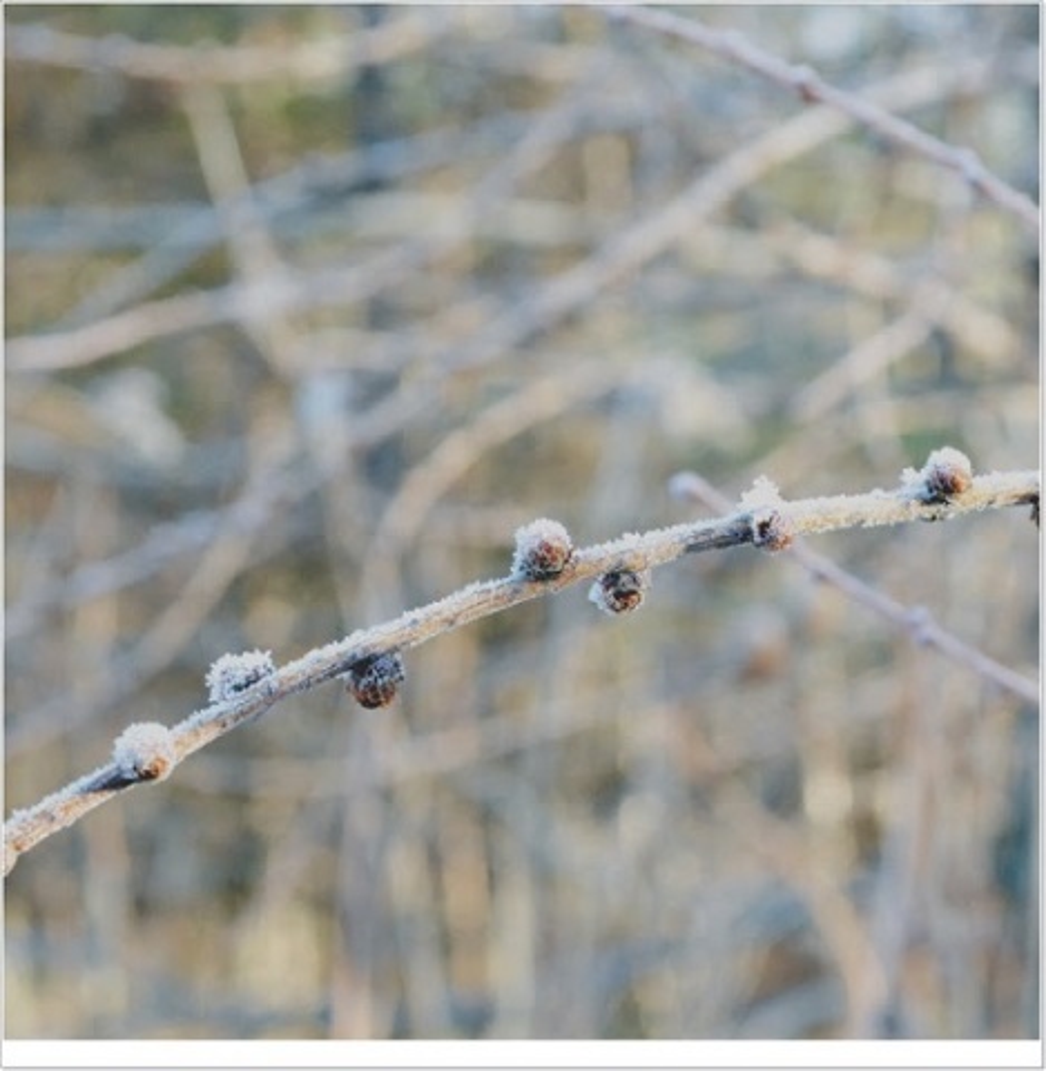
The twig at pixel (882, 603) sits 20.0 centimeters from the camera.
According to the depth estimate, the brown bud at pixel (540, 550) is 14.3 centimeters from the camera.
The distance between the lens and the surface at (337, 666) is 14.2 centimeters.
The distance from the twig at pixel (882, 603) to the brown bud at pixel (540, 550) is 6.5 centimeters.
